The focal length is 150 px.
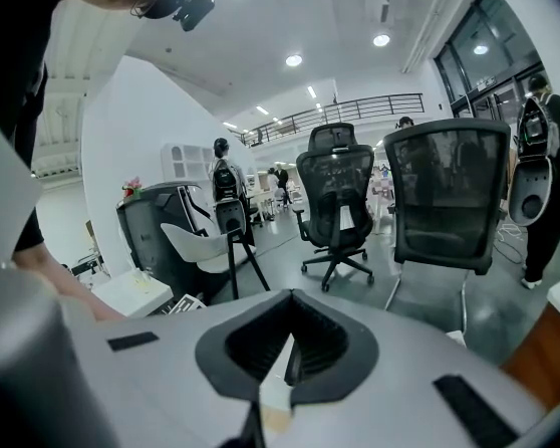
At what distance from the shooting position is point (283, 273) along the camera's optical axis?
1531 millimetres

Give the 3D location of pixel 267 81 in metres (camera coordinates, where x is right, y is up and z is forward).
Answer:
(-0.603, 5.637, 4.641)

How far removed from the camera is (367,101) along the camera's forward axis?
13.286 ft

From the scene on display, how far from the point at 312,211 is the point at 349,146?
495 millimetres

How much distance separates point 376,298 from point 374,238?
3.565 ft

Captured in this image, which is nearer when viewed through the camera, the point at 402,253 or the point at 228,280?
the point at 402,253

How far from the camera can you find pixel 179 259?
110.0cm

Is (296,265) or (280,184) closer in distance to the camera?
(296,265)

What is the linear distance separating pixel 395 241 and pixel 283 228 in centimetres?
256.6

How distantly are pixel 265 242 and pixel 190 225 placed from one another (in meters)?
1.474

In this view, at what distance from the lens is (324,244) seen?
3.358ft

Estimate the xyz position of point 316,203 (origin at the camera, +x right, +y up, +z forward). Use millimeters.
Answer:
(250, 140, 1006)

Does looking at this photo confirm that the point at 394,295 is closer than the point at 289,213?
Yes

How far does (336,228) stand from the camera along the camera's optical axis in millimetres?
970

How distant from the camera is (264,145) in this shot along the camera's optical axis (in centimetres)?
595.8

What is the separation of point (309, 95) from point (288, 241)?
6318 millimetres

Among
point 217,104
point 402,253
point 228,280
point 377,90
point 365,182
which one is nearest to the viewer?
point 402,253

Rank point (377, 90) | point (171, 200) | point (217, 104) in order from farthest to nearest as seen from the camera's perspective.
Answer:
1. point (217, 104)
2. point (377, 90)
3. point (171, 200)

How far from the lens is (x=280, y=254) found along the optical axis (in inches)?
78.65

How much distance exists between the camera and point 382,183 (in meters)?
1.600

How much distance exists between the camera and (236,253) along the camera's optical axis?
100.6 centimetres

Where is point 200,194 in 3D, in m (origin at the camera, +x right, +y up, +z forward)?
(-0.789, 0.284, 1.395)

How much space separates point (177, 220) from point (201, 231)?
0.217 m
